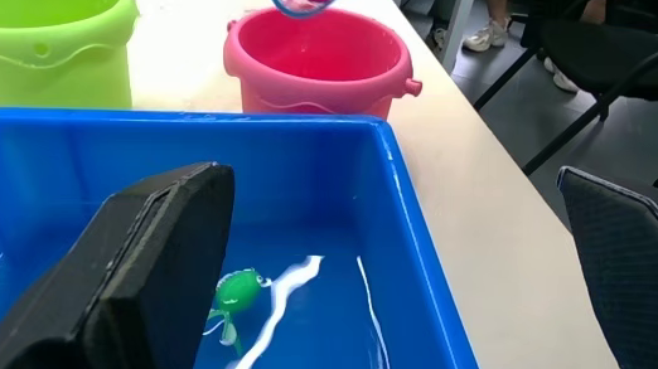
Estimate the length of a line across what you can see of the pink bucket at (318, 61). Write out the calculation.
Actual size ≈ 10.5 cm
Endpoints: (224, 57), (412, 66)
Size in pixels = √((412 − 224)² + (66 − 57)²) = 188 px
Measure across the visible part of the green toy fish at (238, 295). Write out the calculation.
Actual size ≈ 3.2 cm
Endpoints: (220, 341), (249, 268)
Size in pixels = √((249 − 220)² + (341 − 268)²) = 79 px
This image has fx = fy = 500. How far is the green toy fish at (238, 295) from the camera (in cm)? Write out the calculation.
Depth = focal length × actual size / size in pixels = 500 × 3.2 / 79 = 20.3 cm
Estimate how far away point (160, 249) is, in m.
0.06
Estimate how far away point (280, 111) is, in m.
0.27
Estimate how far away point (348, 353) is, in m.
0.22
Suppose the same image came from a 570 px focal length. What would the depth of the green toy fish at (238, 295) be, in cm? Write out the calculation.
Depth = focal length × actual size / size in pixels = 570 × 3.2 / 79 = 23.1 cm
